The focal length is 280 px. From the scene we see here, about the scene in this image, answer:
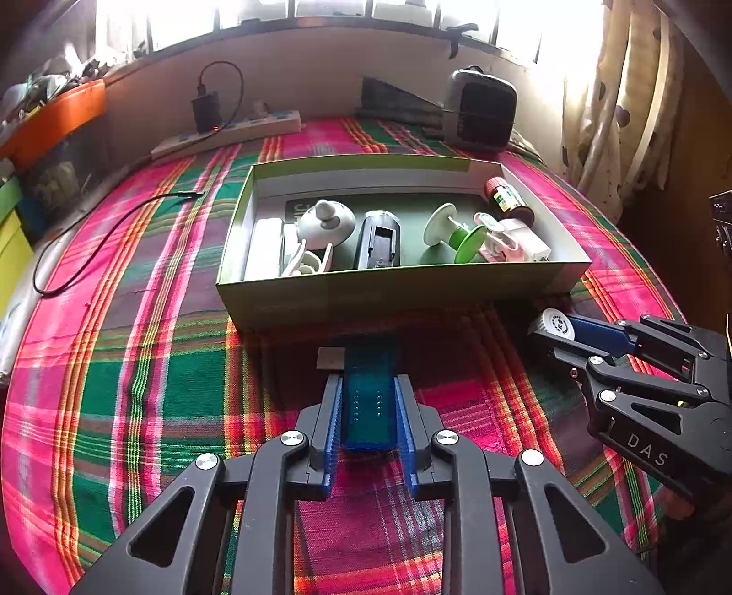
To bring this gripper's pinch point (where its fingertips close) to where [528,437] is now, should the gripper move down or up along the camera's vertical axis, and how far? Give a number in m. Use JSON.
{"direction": "down", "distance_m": 0.029}

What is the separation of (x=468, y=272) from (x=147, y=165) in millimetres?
515

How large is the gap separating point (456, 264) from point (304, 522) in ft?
0.448

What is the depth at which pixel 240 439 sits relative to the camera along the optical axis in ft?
0.359

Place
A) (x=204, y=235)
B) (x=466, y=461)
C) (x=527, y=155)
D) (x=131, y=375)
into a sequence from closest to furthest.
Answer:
1. (x=466, y=461)
2. (x=131, y=375)
3. (x=204, y=235)
4. (x=527, y=155)

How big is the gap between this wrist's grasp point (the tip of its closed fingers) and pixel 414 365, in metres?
0.027

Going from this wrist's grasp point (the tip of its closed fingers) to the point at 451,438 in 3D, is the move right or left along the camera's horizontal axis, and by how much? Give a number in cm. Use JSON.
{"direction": "right", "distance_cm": 2.6}

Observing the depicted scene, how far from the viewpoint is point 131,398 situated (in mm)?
111

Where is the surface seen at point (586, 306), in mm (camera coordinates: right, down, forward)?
(177, -4, 175)

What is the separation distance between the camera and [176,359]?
0.130 metres

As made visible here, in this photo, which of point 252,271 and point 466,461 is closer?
point 466,461

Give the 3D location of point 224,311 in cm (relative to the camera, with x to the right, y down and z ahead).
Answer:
(-8.3, 0.0, 15.1)

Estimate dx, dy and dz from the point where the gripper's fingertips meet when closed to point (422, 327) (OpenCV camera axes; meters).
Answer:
(0.032, -0.026, 0.023)

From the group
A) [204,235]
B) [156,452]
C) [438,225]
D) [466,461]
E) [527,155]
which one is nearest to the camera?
[466,461]

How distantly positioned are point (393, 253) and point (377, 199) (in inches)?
3.96

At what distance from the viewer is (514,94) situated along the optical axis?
0.286 metres

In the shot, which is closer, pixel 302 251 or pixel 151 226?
pixel 302 251

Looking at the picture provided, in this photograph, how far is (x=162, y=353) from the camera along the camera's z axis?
0.428 feet

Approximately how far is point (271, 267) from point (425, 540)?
172mm

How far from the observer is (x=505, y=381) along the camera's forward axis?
0.136 m

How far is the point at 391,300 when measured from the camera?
146 mm

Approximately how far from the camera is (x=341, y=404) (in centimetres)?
10.6

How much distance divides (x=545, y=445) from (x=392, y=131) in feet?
1.519

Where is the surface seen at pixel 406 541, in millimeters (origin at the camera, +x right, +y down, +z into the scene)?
(17, 94, 87)

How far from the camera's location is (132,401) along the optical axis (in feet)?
0.362

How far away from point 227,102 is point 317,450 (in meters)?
0.566

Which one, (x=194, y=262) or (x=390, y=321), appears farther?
(x=194, y=262)
